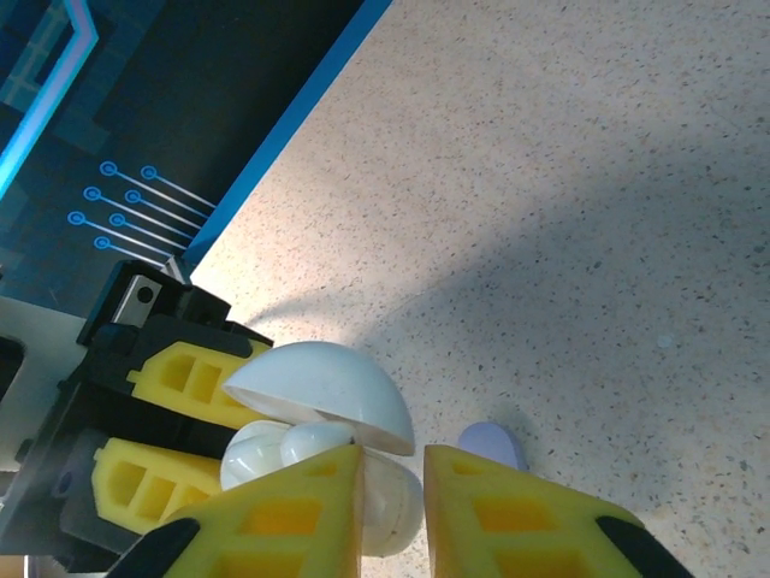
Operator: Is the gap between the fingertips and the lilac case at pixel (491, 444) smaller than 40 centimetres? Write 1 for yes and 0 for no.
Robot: 1
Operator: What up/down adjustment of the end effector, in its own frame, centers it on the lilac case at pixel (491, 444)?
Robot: 14.0 centimetres down
